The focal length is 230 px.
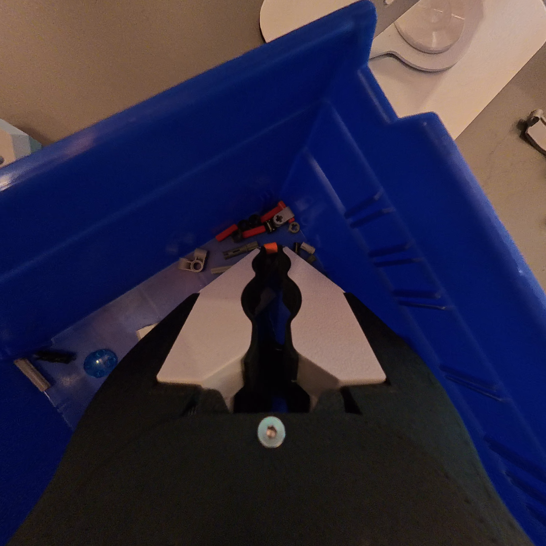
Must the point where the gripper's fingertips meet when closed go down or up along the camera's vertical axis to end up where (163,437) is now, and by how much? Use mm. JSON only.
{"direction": "down", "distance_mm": 50}

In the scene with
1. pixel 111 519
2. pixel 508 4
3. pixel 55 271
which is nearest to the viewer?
pixel 111 519

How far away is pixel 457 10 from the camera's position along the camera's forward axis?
177mm

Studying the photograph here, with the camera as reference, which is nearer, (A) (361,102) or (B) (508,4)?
(A) (361,102)

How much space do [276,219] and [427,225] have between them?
0.306 feet

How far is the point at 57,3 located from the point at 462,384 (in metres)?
0.32

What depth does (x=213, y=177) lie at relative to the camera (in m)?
0.09

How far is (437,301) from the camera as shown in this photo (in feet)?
0.32

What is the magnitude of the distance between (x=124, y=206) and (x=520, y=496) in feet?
0.77

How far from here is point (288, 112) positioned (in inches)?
3.12

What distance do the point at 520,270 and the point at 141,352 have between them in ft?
0.38

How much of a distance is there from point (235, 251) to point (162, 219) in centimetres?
6.1

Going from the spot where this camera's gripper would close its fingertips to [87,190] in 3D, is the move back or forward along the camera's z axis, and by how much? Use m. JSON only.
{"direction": "back", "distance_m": 0.093}

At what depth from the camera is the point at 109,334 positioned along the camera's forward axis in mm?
139

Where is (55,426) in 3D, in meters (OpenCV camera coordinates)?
(-0.120, 0.085, 0.127)

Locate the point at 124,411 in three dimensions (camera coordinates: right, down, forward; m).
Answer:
(-0.037, 0.034, 0.056)

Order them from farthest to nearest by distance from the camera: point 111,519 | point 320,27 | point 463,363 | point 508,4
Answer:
point 508,4 → point 463,363 → point 320,27 → point 111,519

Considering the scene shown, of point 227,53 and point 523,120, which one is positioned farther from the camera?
point 523,120

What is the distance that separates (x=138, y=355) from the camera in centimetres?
7.0

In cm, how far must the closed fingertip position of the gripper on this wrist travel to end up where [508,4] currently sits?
29.5

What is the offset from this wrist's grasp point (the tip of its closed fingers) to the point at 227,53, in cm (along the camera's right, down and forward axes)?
(-3.2, -13.6, 0.7)

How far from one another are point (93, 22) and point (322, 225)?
7.60 inches

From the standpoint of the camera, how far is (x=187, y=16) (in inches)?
6.07

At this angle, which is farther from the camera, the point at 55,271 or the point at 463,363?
the point at 463,363

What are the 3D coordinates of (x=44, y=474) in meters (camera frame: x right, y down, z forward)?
(-0.111, 0.098, 0.111)

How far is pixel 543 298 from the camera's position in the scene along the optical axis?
67mm

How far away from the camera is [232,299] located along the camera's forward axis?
91 mm
